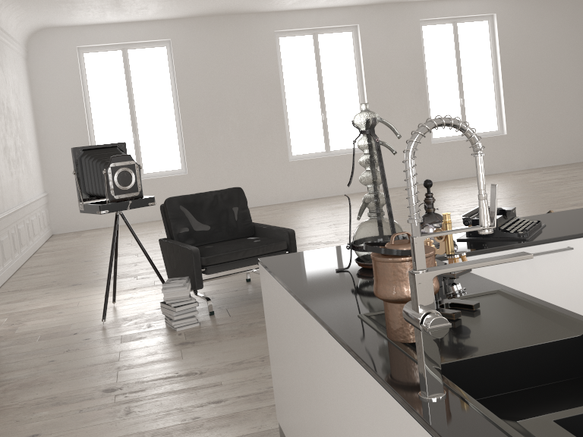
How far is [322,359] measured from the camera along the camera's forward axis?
2121 millimetres

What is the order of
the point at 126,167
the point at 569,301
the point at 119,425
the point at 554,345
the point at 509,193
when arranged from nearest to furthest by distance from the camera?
the point at 554,345, the point at 569,301, the point at 119,425, the point at 126,167, the point at 509,193

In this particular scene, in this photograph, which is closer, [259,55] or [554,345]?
[554,345]

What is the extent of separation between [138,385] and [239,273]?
2074 mm

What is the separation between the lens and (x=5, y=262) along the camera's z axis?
8556 mm

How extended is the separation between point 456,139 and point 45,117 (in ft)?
27.6

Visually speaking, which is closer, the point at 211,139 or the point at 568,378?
the point at 568,378

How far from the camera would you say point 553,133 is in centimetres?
1479

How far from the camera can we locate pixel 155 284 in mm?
7181

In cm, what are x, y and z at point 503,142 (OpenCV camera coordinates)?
(465, -167, 1454)

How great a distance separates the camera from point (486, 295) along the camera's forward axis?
6.92ft

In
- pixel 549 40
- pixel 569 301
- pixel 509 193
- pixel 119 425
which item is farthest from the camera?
pixel 549 40

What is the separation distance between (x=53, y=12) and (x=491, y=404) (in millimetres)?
11044

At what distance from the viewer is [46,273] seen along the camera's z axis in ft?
28.2

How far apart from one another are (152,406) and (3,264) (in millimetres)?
5289

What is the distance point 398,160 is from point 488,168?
2.11 m

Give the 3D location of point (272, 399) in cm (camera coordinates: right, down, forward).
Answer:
(-10, 100, 377)

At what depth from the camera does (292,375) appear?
8.79 feet

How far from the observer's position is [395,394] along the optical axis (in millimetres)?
1460

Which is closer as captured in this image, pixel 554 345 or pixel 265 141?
pixel 554 345

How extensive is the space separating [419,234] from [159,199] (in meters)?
12.1

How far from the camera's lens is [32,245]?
10.5 metres

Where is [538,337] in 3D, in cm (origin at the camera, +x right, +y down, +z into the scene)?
(63, 30, 171)
